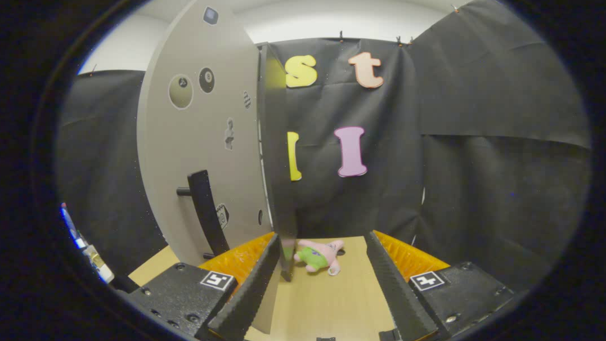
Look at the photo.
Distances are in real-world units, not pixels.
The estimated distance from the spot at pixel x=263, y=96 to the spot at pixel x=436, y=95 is 77.6 cm.
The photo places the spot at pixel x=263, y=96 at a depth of 42.9 cm.
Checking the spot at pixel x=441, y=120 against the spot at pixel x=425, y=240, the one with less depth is the spot at pixel x=441, y=120.
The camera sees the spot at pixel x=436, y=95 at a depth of 62.8 cm.
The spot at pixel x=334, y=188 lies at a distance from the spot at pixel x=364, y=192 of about 16.9 cm.
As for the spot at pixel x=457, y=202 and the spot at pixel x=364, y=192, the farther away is the spot at pixel x=364, y=192.
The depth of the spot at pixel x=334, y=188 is 95.2 cm.
